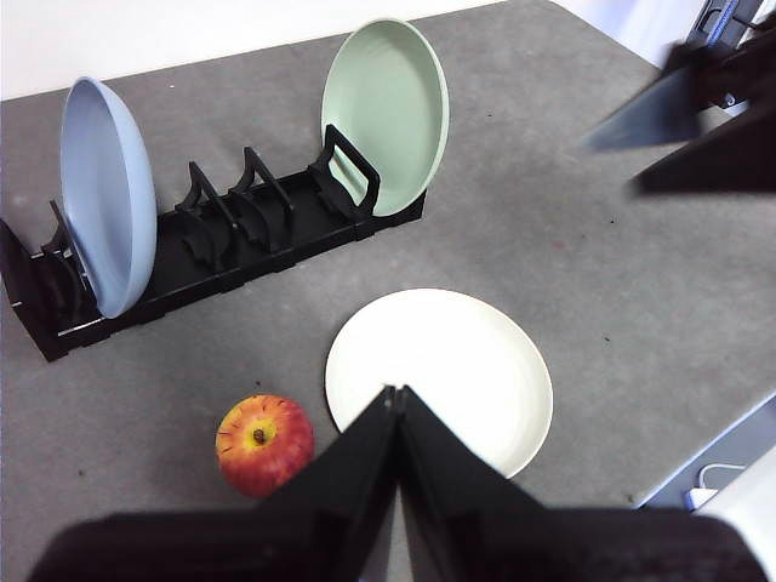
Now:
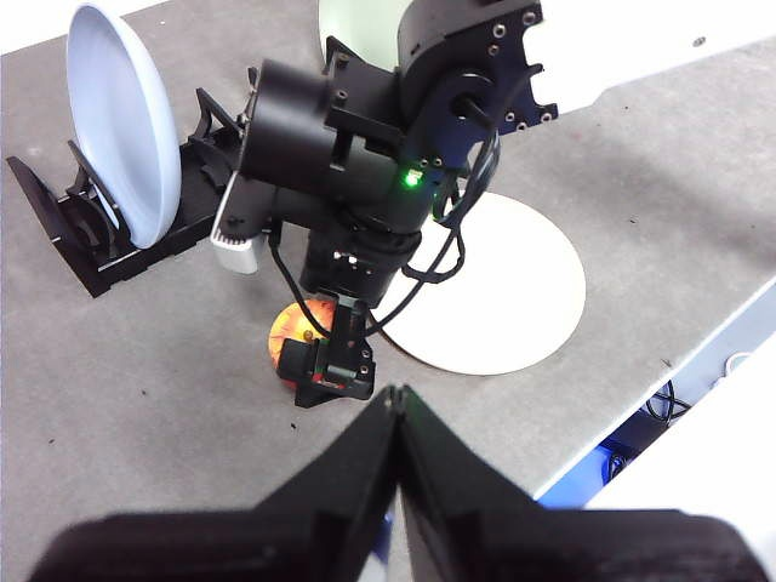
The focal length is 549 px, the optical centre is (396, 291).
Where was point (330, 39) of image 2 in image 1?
[330, 127]
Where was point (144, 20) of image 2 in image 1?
[154, 81]
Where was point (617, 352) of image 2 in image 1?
[579, 479]
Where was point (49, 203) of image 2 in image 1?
[19, 260]
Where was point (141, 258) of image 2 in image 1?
[104, 326]
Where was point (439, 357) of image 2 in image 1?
hidden
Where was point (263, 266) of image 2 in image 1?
[230, 346]
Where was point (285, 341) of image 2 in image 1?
[233, 440]
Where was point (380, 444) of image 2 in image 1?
on the gripper
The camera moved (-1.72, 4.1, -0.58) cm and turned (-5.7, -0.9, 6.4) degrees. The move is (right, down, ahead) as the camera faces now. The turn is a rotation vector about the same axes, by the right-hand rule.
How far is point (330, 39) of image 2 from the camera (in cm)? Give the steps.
In image 1: (330, 127)
Lens distortion: small
Corrected for the turn = (330, 127) rotated by (5.7, 0.9, -6.4) degrees = (315, 74)
Parallax in y = 74 − 39 = 35 px
Pixels from centre = 74 − 291 = -217 px
Depth = (focal length × move down − pixels from centre × move ahead) / parallax = (549 × 4.1 − (-217) × (-0.58)) / 35 = (2250.9 − 125.86) / 35 = 2125.04 / 35 = 60.7 cm
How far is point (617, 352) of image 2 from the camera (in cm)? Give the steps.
In image 1: (579, 479)
Lens distortion: small
Corrected for the turn = (579, 479) rotated by (5.7, 0.9, -6.4) degrees = (600, 399)
Parallax in y = 399 − 352 = 47 px
Pixels from centre = 399 − 291 = 108 px
Depth = (focal length × move down − pixels from centre × move ahead) / parallax = (549 × 4.1 − 108 × (-0.58)) / 47 = (2250.9 − (-62.64)) / 47 = 2313.54 / 47 = 49.2 cm
